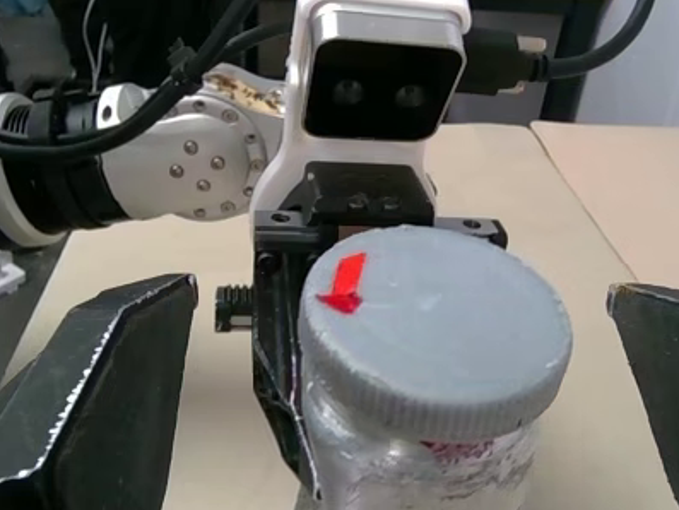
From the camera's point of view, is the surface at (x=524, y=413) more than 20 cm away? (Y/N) N
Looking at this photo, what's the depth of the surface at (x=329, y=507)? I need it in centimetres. 11.1 cm
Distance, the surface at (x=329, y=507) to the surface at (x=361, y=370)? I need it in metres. 0.030 m
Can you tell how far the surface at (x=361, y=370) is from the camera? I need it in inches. 3.7 in
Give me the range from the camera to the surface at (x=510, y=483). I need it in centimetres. 10.4 cm
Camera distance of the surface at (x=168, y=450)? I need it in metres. 0.090 m
